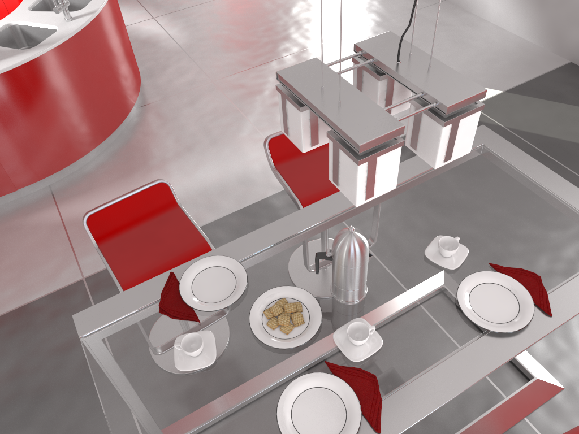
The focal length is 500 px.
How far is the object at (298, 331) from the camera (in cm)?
148.0
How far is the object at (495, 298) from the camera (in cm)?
147.4
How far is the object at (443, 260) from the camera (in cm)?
160.9
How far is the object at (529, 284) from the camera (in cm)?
151.6
